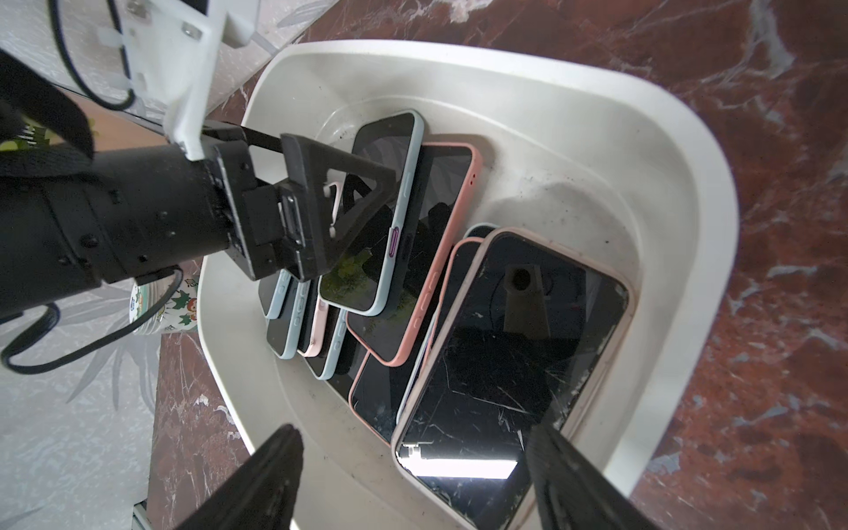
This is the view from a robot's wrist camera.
### Which way should the end effector shift to line up with the scratched beige-cased phone near column 513, row 349, left or right?
Right

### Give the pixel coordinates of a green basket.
Not found

### Give the pixel coordinates of a pale-blue-cased phone.
column 390, row 137

